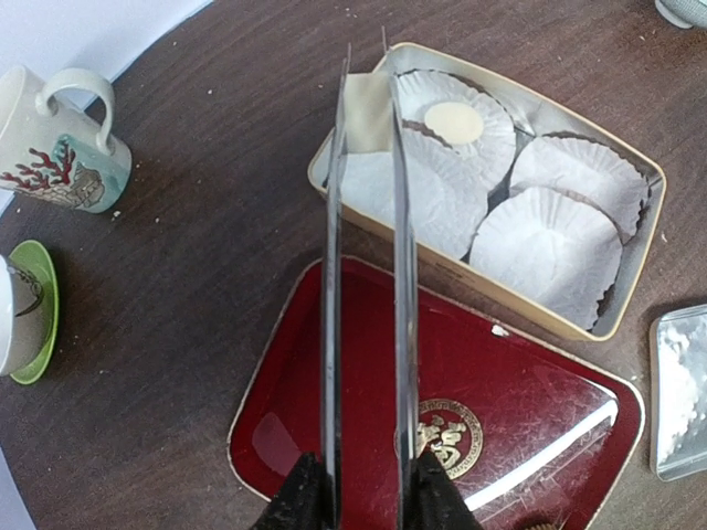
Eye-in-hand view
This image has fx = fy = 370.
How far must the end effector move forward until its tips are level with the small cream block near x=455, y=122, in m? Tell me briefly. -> Looks like 0.182 m.
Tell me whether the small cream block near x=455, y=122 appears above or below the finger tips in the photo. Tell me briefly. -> The small cream block near x=455, y=122 appears above the finger tips in the photo.
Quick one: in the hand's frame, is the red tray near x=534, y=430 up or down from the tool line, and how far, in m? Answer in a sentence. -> The up/down move of the end effector in its own frame that lines it up with the red tray near x=534, y=430 is 0.086 m down.
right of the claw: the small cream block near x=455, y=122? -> yes
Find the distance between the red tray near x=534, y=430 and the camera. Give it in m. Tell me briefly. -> Maybe 0.204 m.
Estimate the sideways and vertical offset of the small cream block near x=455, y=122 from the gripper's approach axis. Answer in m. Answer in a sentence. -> Move 0.057 m to the right and 0.086 m up.
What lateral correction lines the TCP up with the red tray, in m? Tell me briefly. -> Close to 0.105 m to the right.
